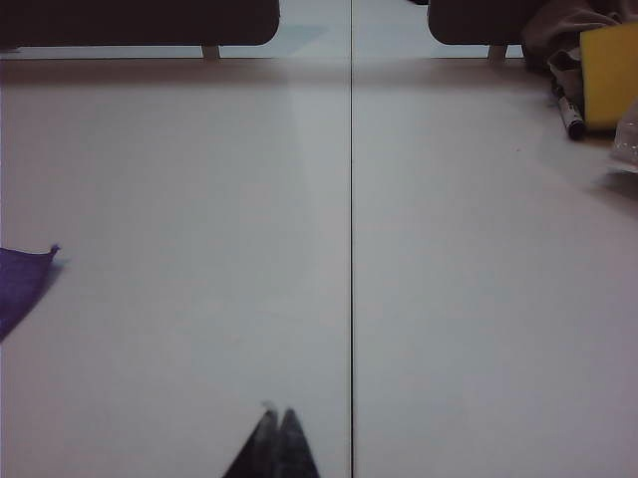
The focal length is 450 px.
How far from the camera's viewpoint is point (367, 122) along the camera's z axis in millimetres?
487

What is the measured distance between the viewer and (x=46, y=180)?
396 millimetres

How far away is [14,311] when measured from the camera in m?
0.272

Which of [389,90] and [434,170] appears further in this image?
[389,90]

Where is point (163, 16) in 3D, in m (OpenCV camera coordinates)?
(-0.217, -0.299, 0.615)

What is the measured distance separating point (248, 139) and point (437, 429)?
0.334 meters

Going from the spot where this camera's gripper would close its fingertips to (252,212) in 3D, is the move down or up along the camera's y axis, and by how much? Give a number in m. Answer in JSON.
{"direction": "up", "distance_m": 0.057}

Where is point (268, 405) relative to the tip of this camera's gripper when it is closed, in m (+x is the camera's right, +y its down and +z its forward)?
(-0.018, 0.045, 0.126)

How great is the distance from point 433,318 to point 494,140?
0.836 ft

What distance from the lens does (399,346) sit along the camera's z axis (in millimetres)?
250

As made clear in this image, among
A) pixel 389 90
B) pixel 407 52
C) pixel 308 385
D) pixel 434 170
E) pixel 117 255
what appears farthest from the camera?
pixel 407 52

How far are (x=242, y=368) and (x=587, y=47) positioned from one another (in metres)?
0.460

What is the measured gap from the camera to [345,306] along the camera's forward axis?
0.274 metres

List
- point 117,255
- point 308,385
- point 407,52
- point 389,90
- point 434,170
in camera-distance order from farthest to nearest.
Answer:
1. point 407,52
2. point 389,90
3. point 434,170
4. point 117,255
5. point 308,385

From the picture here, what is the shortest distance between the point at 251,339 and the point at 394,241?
12.6 centimetres

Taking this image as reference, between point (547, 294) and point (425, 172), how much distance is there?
16.0cm

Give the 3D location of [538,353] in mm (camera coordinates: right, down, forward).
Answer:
(115, 62, 246)

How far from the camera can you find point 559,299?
0.910ft

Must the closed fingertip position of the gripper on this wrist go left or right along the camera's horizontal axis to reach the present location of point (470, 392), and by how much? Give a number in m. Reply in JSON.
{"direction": "right", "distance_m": 0.081}

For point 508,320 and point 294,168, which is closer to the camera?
point 508,320

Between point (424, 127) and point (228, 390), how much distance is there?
347 mm

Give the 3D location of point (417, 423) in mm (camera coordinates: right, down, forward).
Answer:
(43, 88, 214)

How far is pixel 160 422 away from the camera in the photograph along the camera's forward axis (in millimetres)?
216

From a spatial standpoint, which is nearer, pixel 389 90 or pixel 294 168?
pixel 294 168

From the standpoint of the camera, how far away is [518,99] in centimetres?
53.5

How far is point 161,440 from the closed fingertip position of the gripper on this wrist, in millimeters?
142

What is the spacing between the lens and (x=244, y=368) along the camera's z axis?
239 millimetres
